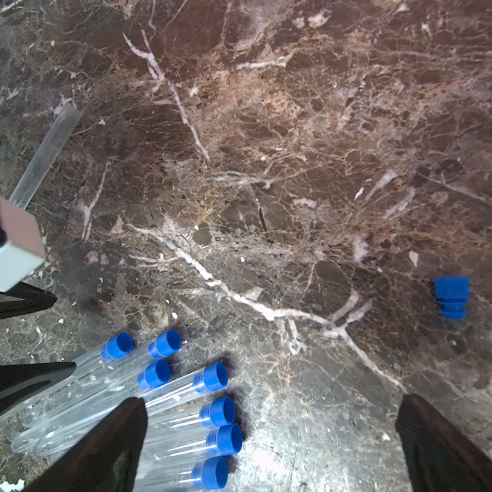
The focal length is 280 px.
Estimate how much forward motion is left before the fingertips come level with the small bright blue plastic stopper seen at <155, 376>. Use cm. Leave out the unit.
7.2
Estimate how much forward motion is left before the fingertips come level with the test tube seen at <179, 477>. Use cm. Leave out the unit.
4.2
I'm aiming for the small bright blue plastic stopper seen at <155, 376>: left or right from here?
left
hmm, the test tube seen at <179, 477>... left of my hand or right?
left
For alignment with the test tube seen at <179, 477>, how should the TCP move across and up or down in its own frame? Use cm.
6.1 to the left / 12.6 down
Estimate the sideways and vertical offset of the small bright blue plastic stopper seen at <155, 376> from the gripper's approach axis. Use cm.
7.9 to the left / 6.9 down
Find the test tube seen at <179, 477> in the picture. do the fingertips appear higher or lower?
higher
